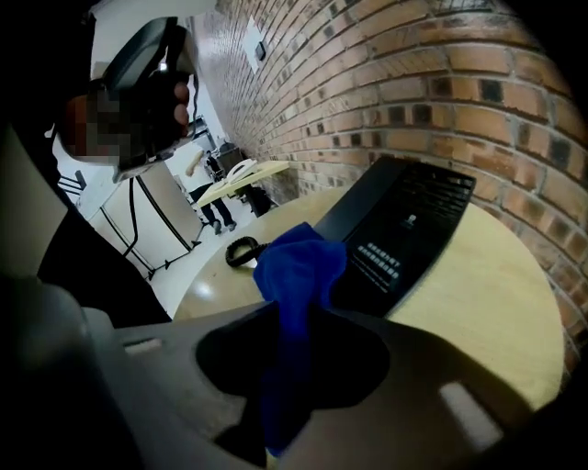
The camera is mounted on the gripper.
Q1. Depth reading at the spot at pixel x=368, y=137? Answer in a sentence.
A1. The spot at pixel x=368, y=137 appears at a camera distance of 13.2 inches.

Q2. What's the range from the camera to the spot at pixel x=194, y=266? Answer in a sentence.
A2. From the viewpoint of this photo, the spot at pixel x=194, y=266 is 61.0 inches away.

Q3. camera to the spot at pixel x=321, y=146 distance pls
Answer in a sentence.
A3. The spot at pixel x=321, y=146 has a depth from the camera of 21.6 inches.

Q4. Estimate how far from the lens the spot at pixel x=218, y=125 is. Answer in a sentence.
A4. The z-distance from the camera to the spot at pixel x=218, y=125 is 157.9 inches.

